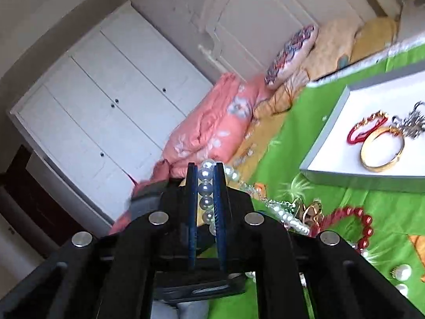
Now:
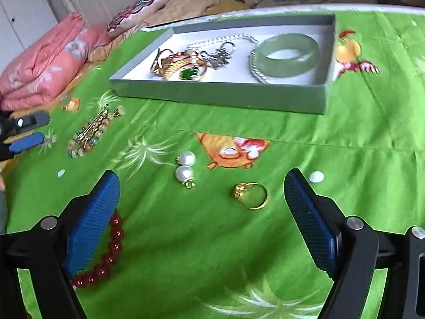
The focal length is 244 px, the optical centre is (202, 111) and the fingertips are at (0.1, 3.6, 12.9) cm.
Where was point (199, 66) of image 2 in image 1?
[394, 136]
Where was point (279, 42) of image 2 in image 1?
out of view
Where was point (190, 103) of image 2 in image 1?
[397, 193]
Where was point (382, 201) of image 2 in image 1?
out of view
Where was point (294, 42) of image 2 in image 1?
out of view
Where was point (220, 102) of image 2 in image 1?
out of view
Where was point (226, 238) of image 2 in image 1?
out of view
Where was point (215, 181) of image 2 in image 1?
out of view
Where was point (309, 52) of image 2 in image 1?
out of view
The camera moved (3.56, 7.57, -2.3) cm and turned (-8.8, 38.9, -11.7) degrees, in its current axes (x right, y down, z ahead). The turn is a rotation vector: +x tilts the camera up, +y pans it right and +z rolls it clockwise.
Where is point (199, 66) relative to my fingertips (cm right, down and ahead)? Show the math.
Same point in image 1: (394, 136)
Lens distortion: too large to triangulate
Depth ~ 32.2 cm
Right of the camera = (x - centre x) * depth / focal length = (199 - 202) * 32.2 / 244 = -0.4 cm
Down from the camera = (y - centre y) * depth / focal length = (66 - 111) * 32.2 / 244 = -5.9 cm
From the fingertips = (right, down, depth) - fingertips = (-0.4, -5.9, 32.2) - (0.1, 3.6, 12.9) = (-0.5, -9.5, 19.3) cm
Would the fingertips close on that exact spot? no
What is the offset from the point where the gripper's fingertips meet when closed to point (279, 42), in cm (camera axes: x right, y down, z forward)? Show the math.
Same point in image 1: out of view, so can't triangulate
Depth ~ 29.3 cm
Right of the camera ~ 9.8 cm
Down from the camera ~ -8.8 cm
From the fingertips = (right, down, depth) - fingertips = (9.8, -8.8, 29.3) - (0.1, 3.6, 12.9) = (9.7, -12.4, 16.4) cm
Would the fingertips close on that exact spot? no
